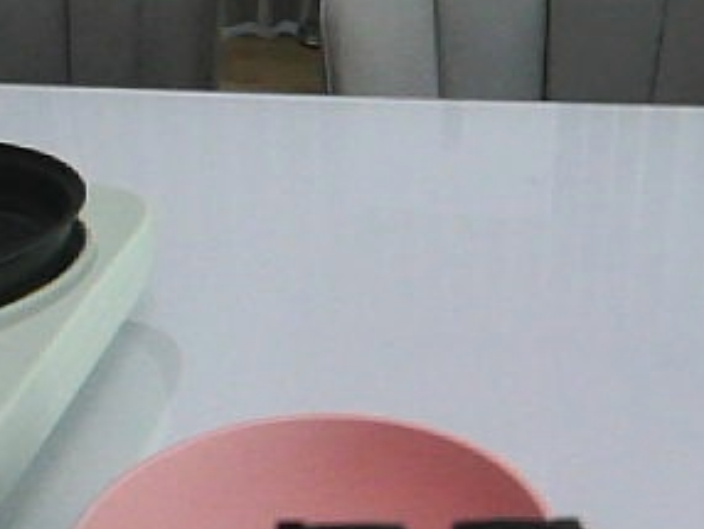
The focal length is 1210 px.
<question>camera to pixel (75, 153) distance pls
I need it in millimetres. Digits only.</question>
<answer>794</answer>
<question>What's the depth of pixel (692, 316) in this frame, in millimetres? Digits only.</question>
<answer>585</answer>
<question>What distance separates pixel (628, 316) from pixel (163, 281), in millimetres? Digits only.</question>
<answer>233</answer>
